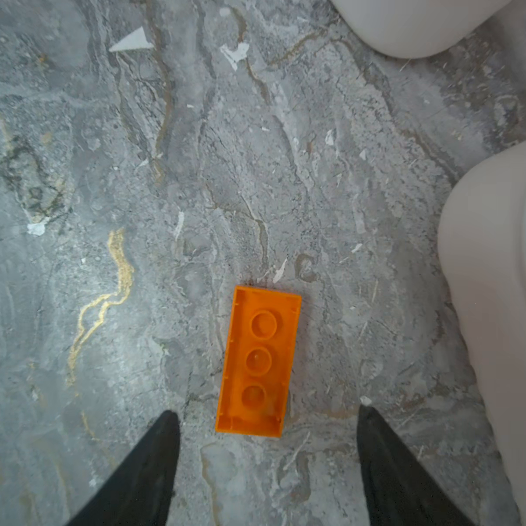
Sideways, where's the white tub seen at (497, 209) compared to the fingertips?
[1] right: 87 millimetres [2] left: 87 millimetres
1
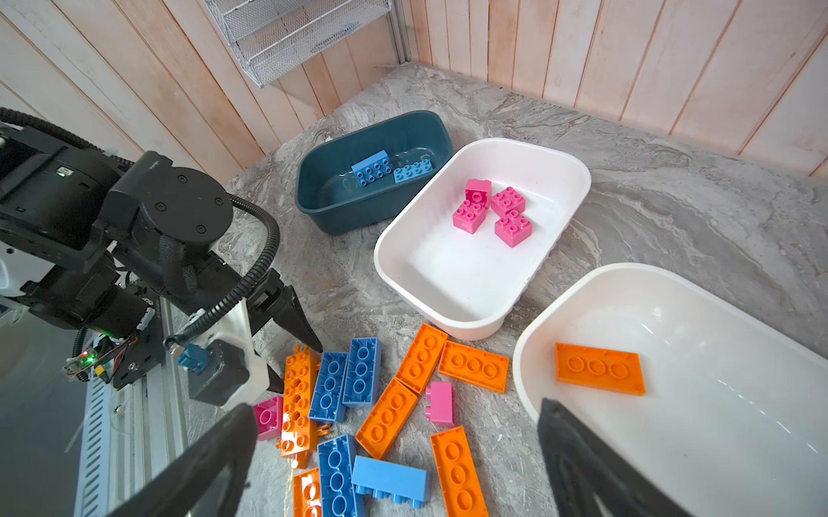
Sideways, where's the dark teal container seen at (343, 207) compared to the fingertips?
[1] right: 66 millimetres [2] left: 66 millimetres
2
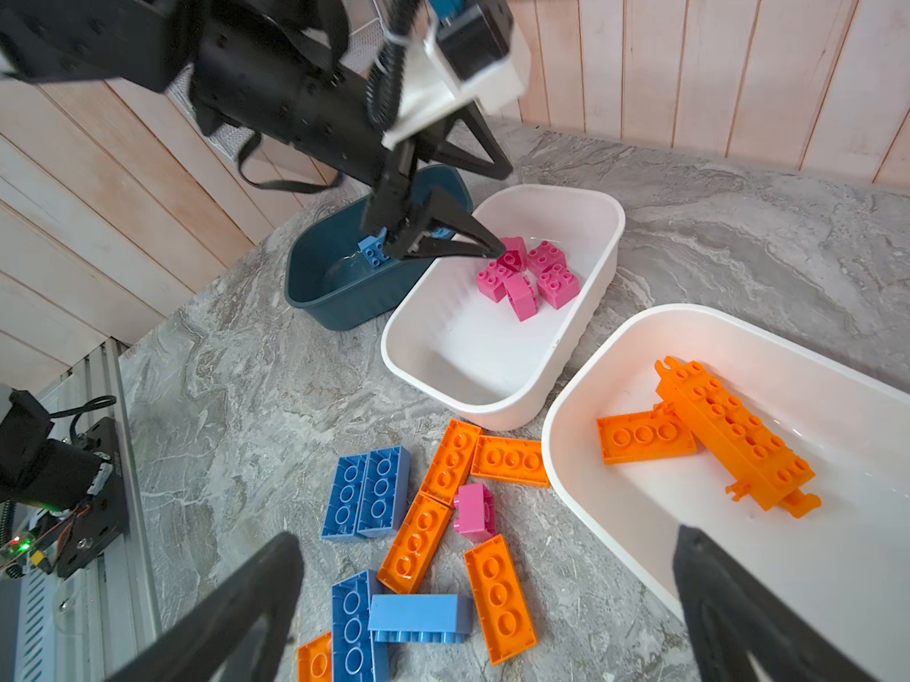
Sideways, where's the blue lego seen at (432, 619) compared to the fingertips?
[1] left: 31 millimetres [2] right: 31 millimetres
1
